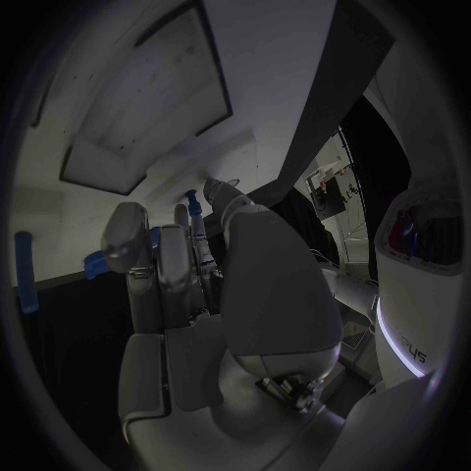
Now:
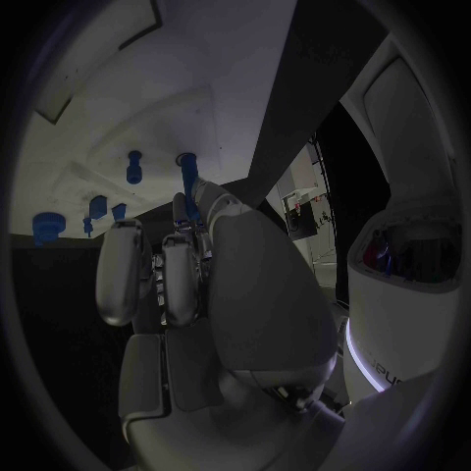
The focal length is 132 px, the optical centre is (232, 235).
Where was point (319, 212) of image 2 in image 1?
[345, 185]
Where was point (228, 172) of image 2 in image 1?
[261, 180]
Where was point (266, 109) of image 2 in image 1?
[295, 130]
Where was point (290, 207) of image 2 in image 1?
[315, 186]
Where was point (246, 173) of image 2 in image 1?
[277, 175]
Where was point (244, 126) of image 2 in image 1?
[277, 146]
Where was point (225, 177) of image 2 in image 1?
[258, 184]
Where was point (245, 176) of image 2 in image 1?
[276, 178]
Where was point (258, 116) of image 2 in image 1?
[288, 137]
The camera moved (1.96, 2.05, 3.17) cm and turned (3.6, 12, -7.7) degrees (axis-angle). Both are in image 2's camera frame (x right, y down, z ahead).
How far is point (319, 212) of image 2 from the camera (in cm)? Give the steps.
Match in image 1: (345, 185)
Lens distortion: too large to triangulate
Depth by eye: about 249.8 cm
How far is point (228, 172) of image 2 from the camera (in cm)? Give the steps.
Match in image 1: (261, 180)
Lens distortion: too large to triangulate
Depth by eye: about 19.3 cm
